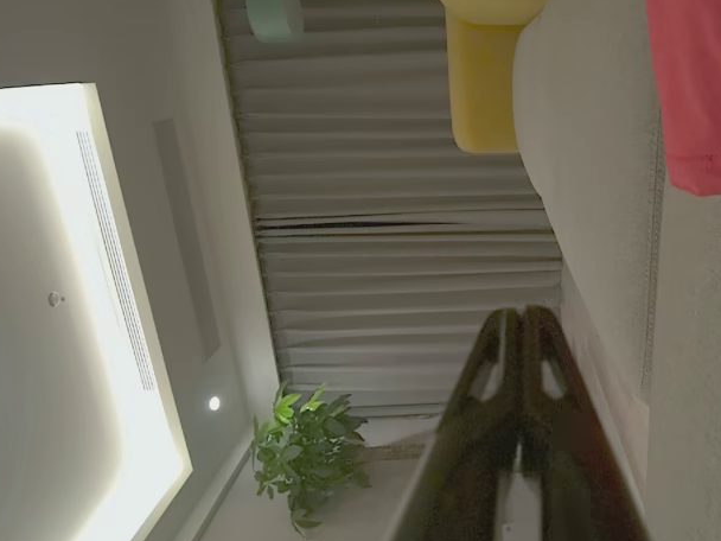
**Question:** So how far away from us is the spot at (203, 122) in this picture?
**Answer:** 385.2 centimetres

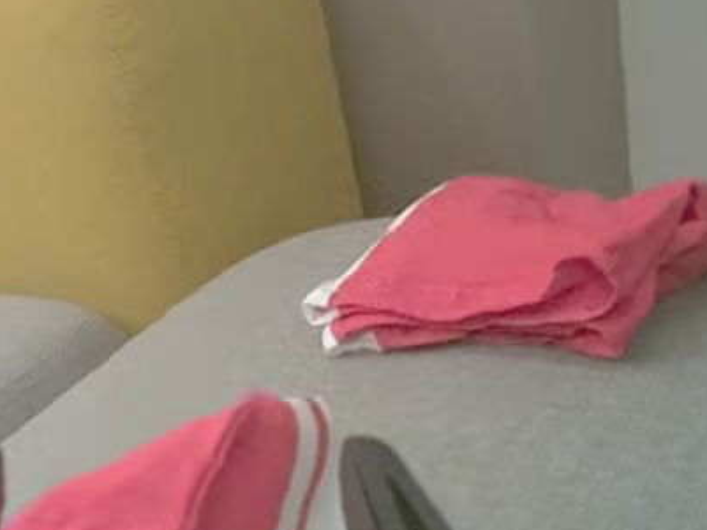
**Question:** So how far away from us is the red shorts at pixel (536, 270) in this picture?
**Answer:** 37.8 centimetres

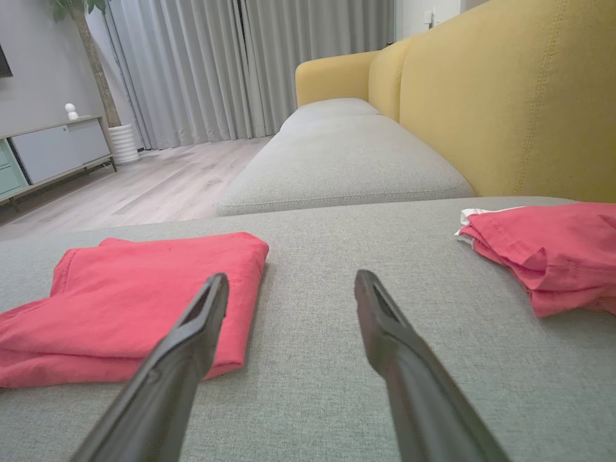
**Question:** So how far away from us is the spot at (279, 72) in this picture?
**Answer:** 342.0 centimetres

